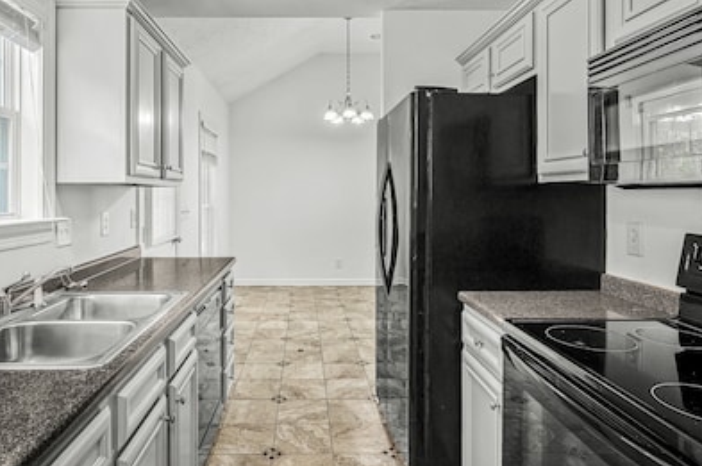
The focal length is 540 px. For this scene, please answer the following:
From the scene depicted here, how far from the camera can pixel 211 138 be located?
5.96 meters

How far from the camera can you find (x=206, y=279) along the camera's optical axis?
2.45 metres

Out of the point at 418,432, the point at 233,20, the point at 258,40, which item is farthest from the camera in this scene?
the point at 258,40

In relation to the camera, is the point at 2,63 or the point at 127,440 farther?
the point at 2,63

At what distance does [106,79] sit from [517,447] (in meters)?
2.05

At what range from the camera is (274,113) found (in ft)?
23.9

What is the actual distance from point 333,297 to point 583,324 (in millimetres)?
5077

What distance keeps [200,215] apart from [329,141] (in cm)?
239

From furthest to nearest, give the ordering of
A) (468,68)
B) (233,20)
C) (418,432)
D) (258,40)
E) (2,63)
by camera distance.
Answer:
(258,40) → (233,20) → (468,68) → (418,432) → (2,63)

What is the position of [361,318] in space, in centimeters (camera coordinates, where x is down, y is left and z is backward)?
(86, -9, -556)

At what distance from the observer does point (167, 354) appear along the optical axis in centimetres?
170

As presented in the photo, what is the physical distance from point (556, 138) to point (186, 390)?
5.36 ft

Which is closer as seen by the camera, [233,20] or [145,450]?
[145,450]

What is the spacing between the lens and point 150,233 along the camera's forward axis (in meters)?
3.85

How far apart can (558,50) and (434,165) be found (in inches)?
24.0

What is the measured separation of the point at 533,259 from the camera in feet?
7.36

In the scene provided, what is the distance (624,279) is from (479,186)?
64 centimetres

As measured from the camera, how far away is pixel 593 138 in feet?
5.62

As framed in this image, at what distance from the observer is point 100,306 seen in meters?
2.06

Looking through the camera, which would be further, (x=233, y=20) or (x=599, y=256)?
(x=233, y=20)

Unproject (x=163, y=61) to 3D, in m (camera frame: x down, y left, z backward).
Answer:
(-0.90, 0.99, -2.73)

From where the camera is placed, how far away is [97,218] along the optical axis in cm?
263

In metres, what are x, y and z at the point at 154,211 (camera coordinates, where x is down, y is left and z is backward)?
(-0.17, 1.49, -3.97)
